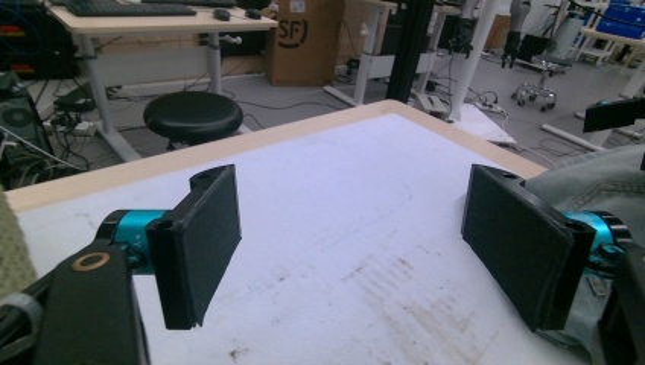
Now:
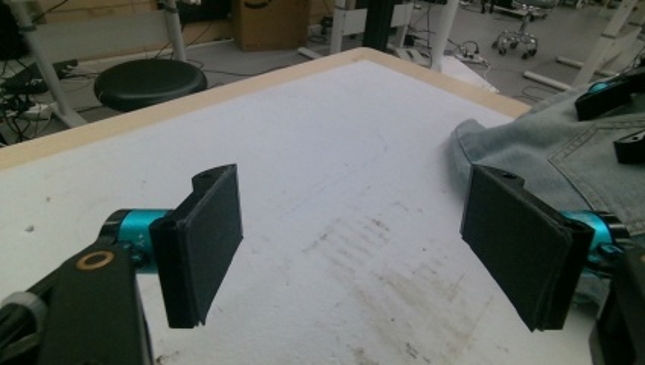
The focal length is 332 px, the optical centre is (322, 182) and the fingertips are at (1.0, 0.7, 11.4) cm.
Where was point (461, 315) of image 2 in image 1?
[471, 345]
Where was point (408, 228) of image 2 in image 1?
[428, 269]
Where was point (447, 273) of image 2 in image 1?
[460, 309]
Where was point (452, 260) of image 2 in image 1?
[464, 299]
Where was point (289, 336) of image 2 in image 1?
[332, 346]
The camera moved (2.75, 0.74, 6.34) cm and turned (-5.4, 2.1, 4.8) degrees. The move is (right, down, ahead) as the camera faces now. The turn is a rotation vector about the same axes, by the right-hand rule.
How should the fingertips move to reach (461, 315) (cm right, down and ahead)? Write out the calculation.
Same point in image 1: (471, 345)
Lens distortion: small
Without the rotation = (471, 345) rotated by (5.4, -2.1, -4.8) degrees = (462, 294)
Shift in y = 294 - 315 = -21 px
Pixels from centre = 294 - 182 = 112 px
Depth = (focal length · move down - pixels from centre · move ahead) / shift = (332 · 0.74 - 112 · 6.34) / (-21) = (245.68 - 710.08) / (-21) = -464.4 / (-21) = 22.1 cm
Right of the camera ≈ 9.3 cm
Down from the camera ≈ 9.0 cm
From the fingertips = (right, down, depth) - fingertips = (9.3, 9.0, 22.1) - (1.0, 0.7, 11.4) = (8.3, 8.3, 10.7) cm
Between the fingers? no
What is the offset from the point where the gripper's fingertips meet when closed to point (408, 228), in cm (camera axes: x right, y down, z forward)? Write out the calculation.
Same point in image 1: (428, 269)
Lens distortion: small, but the parallax is too slight for a reliable depth
Estimated depth ≈ 27.8 cm
Right of the camera = (x - centre x) · depth / focal length = (408 - 322) · 27.8 / 332 = 7.2 cm
Down from the camera = (y - centre y) · depth / focal length = (228 - 182) · 27.8 / 332 = 3.9 cm
From the fingertips = (right, down, depth) - fingertips = (7.2, 3.9, 27.8) - (1.0, 0.7, 11.4) = (6.2, 3.2, 16.4) cm
Between the fingers? no
